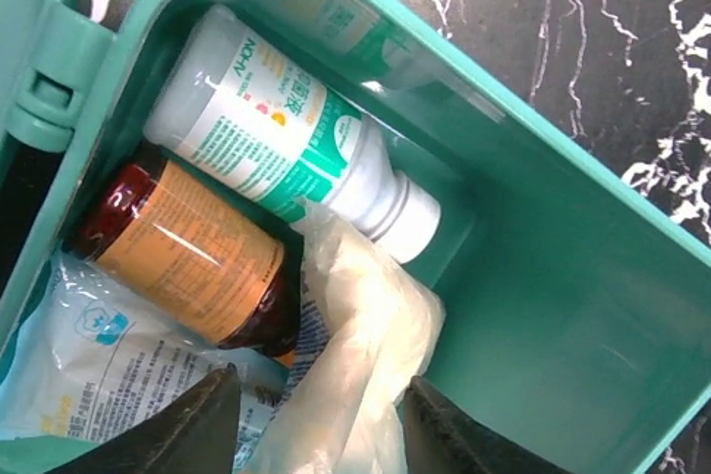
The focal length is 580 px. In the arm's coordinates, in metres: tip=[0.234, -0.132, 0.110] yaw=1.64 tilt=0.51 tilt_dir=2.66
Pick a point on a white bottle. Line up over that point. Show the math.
White bottle: pixel (249, 118)
Where the gripper would land: (278, 299)
Offset right in the image ≈ -0.007 m
Offset up in the image ≈ 0.060 m
Image right, in the arm's axes = (cos(yaw), sin(yaw)) = (cos(1.64), sin(1.64)) = (-0.069, 0.998)
Image up, in the arm's axes = (-sin(yaw), cos(yaw)) = (-0.998, -0.069)
Move = offset right · image right + offset up · image up = -0.007 · (-0.069, 0.998) + 0.060 · (-0.998, -0.069) = (-0.059, -0.011) m
New position = tip + move = (0.234, -0.132) + (-0.059, -0.011) = (0.175, -0.143) m
Distance to move = √((-0.059)² + (-0.011)²) = 0.060 m
Lined up before moving (within 0.02 m)? 0.060 ≥ 0.02, so no
